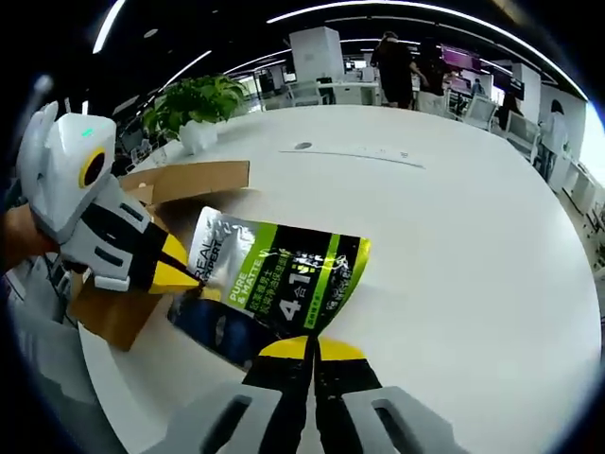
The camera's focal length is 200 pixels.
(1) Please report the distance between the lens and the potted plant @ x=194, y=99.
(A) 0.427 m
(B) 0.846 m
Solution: A
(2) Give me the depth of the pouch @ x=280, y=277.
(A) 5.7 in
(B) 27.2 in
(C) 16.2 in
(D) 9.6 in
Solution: A
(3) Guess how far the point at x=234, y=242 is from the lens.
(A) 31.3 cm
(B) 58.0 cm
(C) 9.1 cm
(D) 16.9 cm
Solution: D
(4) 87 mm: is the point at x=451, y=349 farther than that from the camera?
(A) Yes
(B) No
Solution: A
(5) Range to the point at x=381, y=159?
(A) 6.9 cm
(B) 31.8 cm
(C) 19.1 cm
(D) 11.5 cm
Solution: B
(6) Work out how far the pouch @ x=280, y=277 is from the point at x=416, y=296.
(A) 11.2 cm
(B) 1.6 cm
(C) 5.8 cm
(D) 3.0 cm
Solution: A
